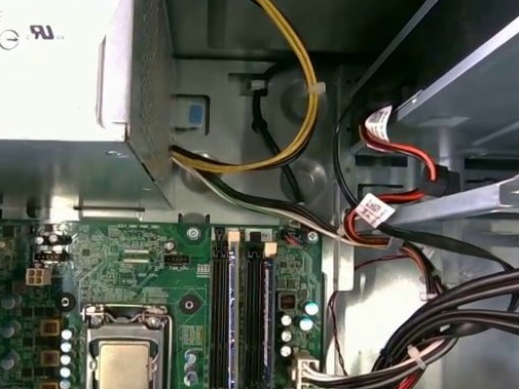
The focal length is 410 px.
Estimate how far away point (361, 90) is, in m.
0.237
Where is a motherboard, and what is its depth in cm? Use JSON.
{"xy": [81, 336], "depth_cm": 24.5}
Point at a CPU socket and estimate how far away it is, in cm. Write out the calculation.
Position in the image: (126, 334)
Edges: (87, 364), (170, 364)
Size in pixels = 170 - 87 = 83 px
Real size ~ 4.8 cm
Distance = focal length * real size / size in pixels = 410 * 4.8 / 83 = 23.7 cm
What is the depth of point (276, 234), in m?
0.250
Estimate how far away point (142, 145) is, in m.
0.130
